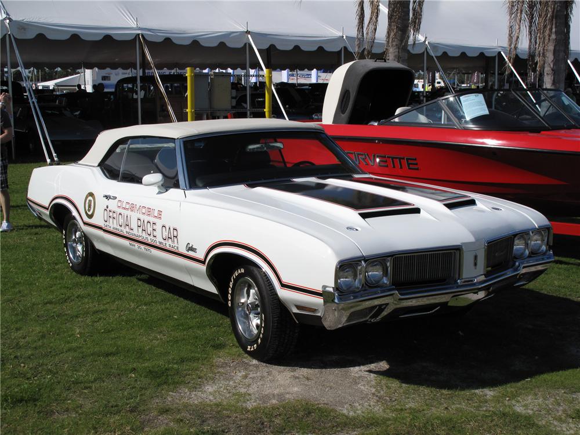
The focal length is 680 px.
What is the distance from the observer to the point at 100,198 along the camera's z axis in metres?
5.55

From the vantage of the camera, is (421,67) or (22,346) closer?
(22,346)

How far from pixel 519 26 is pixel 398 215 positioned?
374 inches

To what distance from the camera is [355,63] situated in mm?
9266

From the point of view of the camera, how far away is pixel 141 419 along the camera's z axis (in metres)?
3.50

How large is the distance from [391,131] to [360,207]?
391 cm

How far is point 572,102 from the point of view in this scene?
824cm

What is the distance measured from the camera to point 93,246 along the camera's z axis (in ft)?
19.3

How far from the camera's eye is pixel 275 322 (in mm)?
3975

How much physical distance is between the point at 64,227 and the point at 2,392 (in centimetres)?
278

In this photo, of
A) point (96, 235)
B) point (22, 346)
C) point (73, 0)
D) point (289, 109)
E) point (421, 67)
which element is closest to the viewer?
point (22, 346)

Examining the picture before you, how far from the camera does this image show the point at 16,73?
5272 centimetres

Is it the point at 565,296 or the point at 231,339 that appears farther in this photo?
the point at 565,296

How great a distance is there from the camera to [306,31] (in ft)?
56.6

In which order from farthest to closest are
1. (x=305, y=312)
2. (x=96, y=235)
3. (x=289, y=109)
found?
(x=289, y=109) > (x=96, y=235) > (x=305, y=312)

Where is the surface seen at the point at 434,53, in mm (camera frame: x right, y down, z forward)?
(3950, -4491, 18516)

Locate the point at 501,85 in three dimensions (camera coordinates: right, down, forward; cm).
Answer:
(881, -548, 2808)

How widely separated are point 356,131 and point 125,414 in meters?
5.45

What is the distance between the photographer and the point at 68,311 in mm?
5219

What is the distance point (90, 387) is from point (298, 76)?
39.5 m

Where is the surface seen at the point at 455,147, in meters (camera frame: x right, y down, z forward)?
(1.77, -0.75, 7.26)

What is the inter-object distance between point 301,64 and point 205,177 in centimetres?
2709

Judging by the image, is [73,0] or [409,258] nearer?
[409,258]
